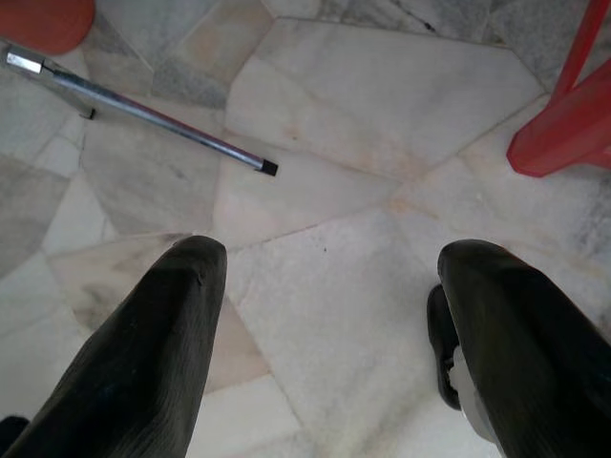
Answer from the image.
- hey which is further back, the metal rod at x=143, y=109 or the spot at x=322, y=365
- the spot at x=322, y=365
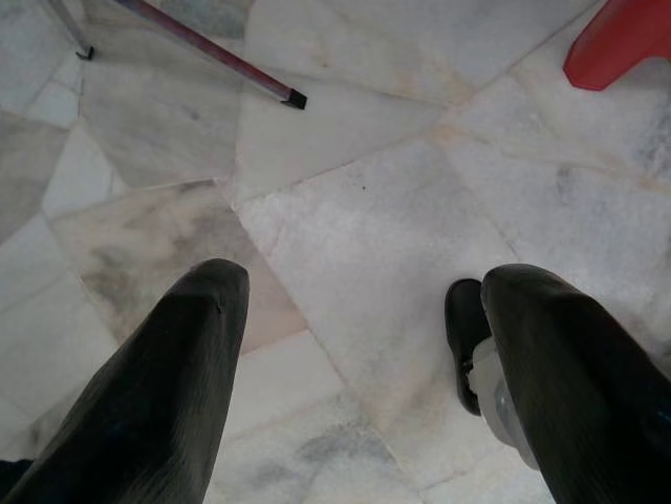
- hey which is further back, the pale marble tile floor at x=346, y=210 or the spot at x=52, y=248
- the spot at x=52, y=248
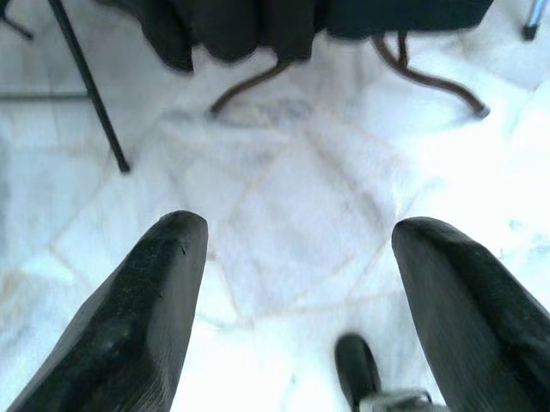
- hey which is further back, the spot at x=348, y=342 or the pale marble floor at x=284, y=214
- the pale marble floor at x=284, y=214
